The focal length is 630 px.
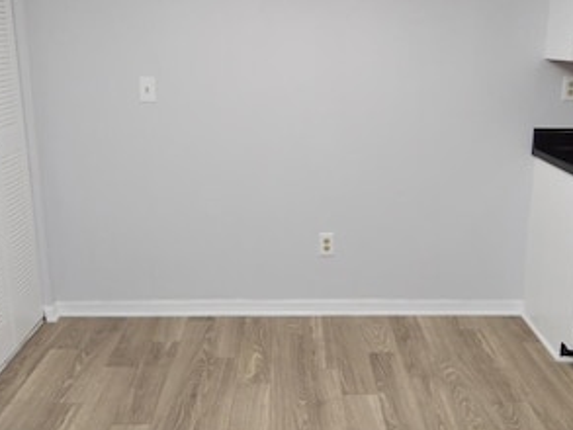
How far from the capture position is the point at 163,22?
310 cm

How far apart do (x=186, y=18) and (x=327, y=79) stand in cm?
77

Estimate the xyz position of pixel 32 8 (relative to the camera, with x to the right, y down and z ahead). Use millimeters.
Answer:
(-1257, -1022, 3067)

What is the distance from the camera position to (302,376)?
2876 mm

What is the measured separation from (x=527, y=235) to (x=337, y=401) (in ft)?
4.80

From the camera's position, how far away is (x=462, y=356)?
3050mm

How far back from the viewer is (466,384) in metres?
2.81

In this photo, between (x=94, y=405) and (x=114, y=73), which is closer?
(x=94, y=405)

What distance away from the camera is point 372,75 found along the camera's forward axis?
3175 mm

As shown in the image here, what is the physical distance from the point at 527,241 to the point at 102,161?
2.31 metres

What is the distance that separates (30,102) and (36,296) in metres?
1.01

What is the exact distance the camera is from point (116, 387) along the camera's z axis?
9.16 feet

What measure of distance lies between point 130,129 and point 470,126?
1.77 m

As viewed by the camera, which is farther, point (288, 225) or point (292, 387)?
point (288, 225)

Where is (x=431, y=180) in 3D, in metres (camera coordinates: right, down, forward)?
(0.77, -0.18, 3.33)

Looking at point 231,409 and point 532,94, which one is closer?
point 231,409

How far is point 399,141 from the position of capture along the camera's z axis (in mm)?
3269

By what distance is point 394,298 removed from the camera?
3493 millimetres

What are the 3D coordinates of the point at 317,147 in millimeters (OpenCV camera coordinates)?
(164, -356, 3286)

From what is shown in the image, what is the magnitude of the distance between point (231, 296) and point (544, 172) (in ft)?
5.80

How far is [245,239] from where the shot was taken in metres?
3.42
